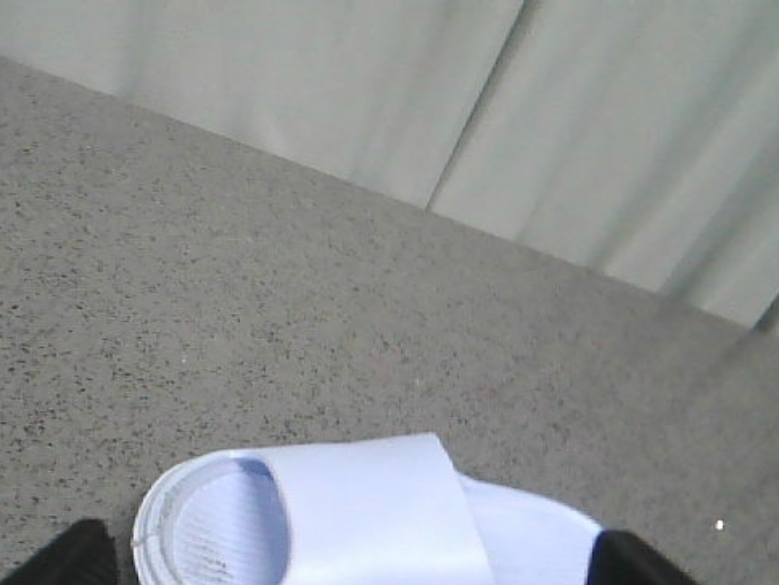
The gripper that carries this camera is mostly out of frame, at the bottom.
[request] is the slipper at column 322, row 563 left of the jaws
Return a boolean.
[reply] True
[request] Tell me how much farther the gripper must advance to line up with the slipper at column 322, row 563.
[reply] ~13.7 cm.
